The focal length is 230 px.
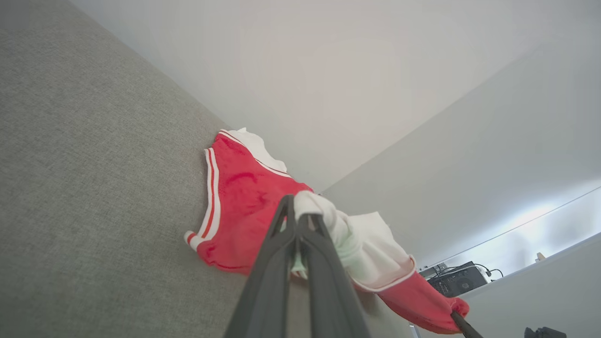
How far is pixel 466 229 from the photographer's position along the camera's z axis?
1.16 metres

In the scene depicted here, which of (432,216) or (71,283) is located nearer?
(71,283)

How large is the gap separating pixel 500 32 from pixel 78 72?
85.4 centimetres

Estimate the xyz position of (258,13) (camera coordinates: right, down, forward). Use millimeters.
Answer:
(-91, -337, 478)

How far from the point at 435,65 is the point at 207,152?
0.62 meters

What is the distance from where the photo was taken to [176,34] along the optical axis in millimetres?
480

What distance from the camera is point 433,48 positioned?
1.860 ft

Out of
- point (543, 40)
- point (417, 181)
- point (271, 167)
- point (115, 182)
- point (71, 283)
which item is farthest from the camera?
point (417, 181)

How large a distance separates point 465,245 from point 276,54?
140.5 centimetres

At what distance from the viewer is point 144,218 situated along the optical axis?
193 mm

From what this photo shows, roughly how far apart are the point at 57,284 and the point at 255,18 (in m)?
0.53

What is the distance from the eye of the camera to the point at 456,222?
1.10 m

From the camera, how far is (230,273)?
0.750ft

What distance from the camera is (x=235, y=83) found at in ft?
1.86

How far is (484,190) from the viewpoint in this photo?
970 mm

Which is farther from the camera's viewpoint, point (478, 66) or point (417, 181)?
point (417, 181)

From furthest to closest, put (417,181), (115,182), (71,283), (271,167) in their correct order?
(417,181), (271,167), (115,182), (71,283)

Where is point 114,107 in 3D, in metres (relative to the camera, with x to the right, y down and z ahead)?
(-0.195, -0.065, 0.233)

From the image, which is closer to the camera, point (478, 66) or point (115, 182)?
point (115, 182)

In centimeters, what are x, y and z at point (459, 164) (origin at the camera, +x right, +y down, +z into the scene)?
(59.3, -1.8, 84.9)

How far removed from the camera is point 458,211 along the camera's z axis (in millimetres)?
1046

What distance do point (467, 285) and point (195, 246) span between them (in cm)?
180.2

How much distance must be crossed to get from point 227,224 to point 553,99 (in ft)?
3.46
